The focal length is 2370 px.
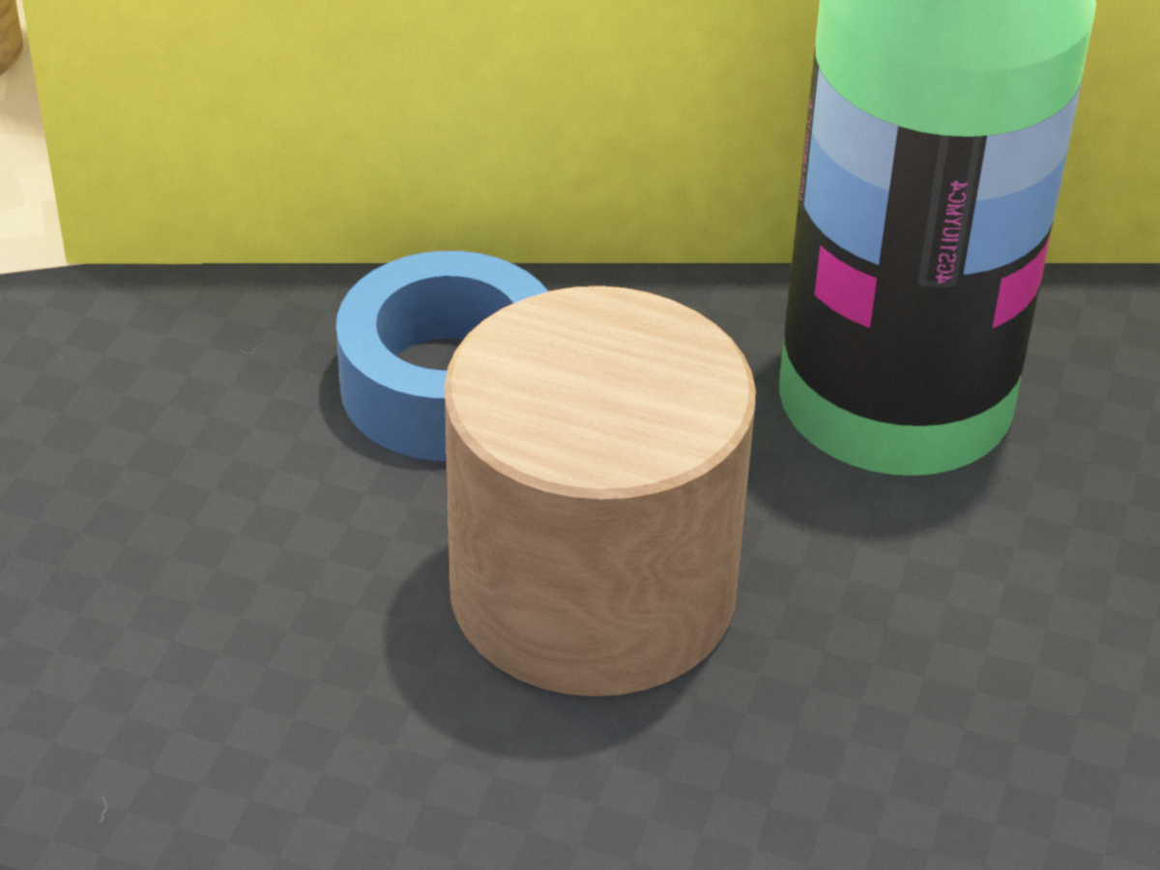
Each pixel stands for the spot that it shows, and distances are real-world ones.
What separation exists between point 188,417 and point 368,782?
0.112m

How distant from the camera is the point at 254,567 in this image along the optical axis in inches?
19.63

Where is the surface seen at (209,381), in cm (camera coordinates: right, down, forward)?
(-8.4, -1.2, 54.0)

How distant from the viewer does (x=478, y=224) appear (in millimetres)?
563

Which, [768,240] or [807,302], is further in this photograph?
[768,240]

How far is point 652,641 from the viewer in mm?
466

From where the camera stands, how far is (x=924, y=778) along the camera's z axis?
1.516 feet

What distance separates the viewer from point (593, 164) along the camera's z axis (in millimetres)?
552

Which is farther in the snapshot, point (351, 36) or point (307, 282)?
point (307, 282)

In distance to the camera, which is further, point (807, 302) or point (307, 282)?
point (307, 282)

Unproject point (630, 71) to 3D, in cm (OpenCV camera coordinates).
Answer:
(1.1, -8.2, 53.4)

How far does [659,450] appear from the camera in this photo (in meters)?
0.442

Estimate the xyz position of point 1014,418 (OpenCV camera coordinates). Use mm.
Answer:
(98, -4, 536)

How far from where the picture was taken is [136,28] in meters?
0.522

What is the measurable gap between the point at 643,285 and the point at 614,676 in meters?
0.128

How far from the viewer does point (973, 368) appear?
50.3cm

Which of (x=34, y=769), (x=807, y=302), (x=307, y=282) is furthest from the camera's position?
(x=307, y=282)

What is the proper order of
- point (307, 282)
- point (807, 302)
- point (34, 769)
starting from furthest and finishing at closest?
point (307, 282), point (807, 302), point (34, 769)

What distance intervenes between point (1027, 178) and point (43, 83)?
0.721 ft

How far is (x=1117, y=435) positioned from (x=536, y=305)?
0.146 m

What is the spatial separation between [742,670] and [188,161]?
179 millimetres

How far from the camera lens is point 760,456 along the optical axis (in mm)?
526

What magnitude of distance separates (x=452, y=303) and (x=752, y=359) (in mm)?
70
